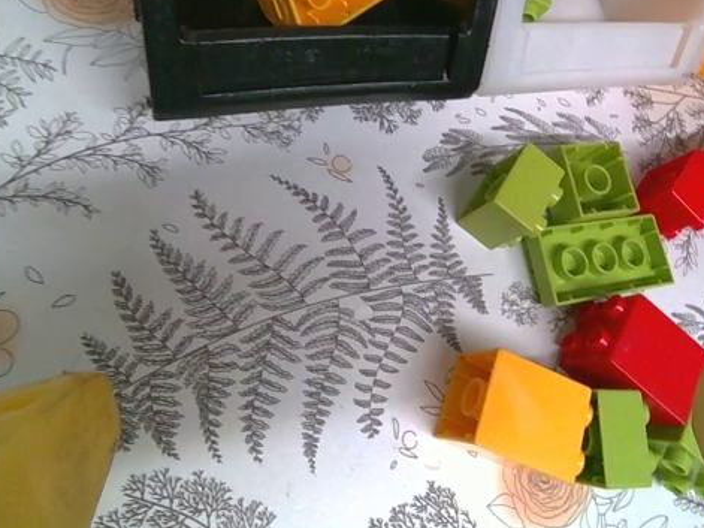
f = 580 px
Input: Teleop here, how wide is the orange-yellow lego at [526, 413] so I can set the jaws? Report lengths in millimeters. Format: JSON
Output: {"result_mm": 31}
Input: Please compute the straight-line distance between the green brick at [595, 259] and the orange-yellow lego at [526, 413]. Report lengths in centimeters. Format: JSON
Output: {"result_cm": 8.5}
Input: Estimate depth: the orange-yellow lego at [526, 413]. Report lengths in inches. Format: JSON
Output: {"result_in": 7.4}
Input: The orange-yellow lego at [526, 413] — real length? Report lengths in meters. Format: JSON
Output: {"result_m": 0.047}
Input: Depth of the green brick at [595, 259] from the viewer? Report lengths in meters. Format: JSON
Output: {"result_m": 0.249}
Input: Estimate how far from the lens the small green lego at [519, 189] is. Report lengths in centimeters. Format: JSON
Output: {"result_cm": 21.8}
